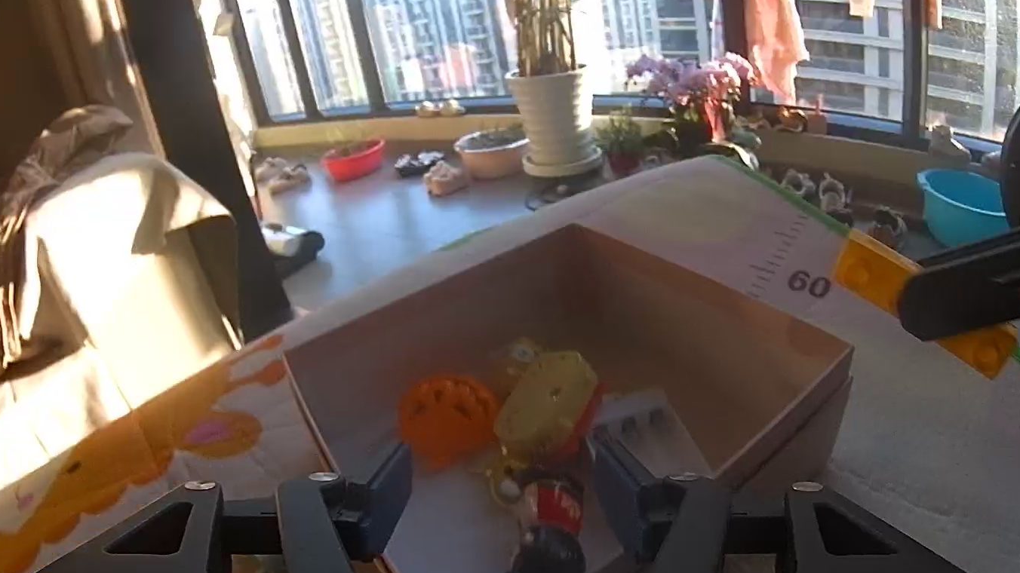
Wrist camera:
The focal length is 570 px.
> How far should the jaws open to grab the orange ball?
5.4 centimetres
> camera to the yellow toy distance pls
26.8 centimetres
